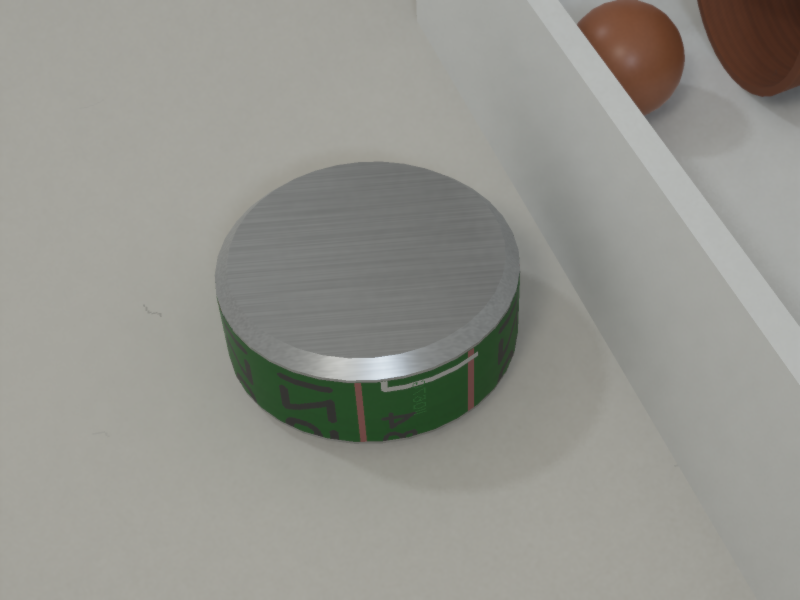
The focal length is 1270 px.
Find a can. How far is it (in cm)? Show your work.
Position in the image: (369, 301)
Endpoints: (218, 303), (518, 303)
Size in pixels = 518 - 218 = 300 px
Actual size ≈ 8.1 cm
Distance = focal length · actual size / size in pixels = 1270 · 8.1 / 300 = 34.3 cm
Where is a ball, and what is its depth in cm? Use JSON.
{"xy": [637, 49], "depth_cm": 40.6}
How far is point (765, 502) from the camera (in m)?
0.292
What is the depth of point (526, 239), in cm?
40.1
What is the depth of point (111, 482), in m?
0.343
